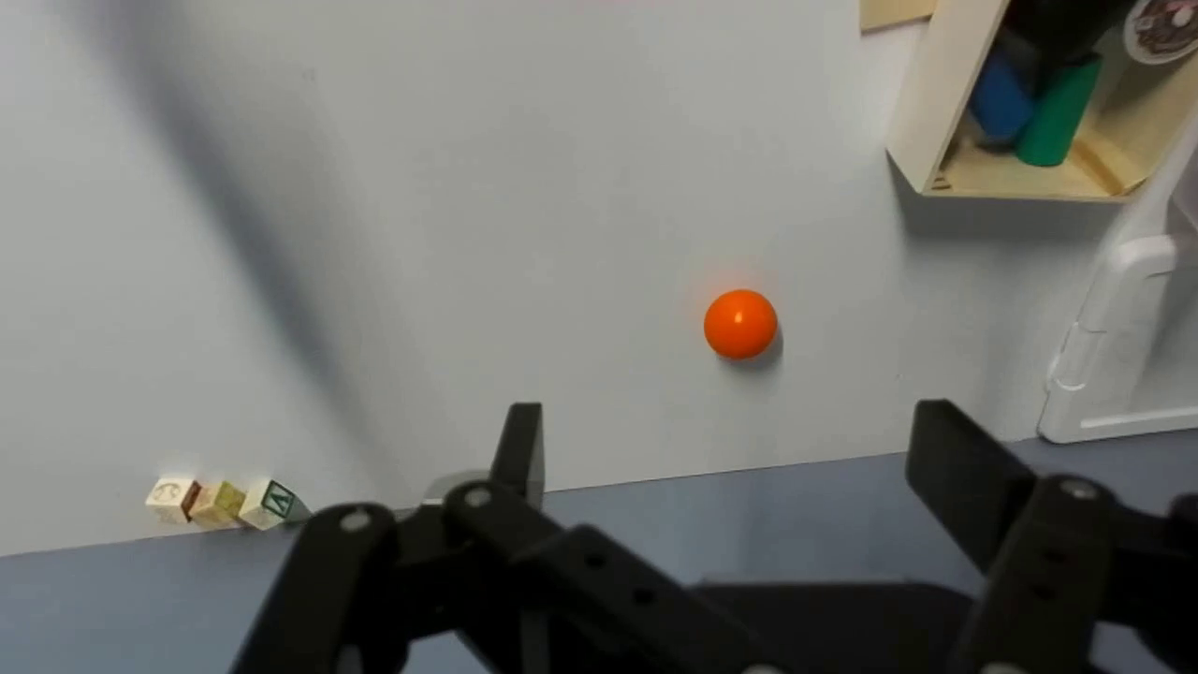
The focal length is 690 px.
**Question:** Verify: width of the orange ball at 742,319 > 11 cm?
A: No
B: Yes
**Answer:** A

**Question:** Please tell me the depth of the orange ball at 742,319 as seen from the camera.
A: 47.1 cm
B: 26.2 cm
**Answer:** A

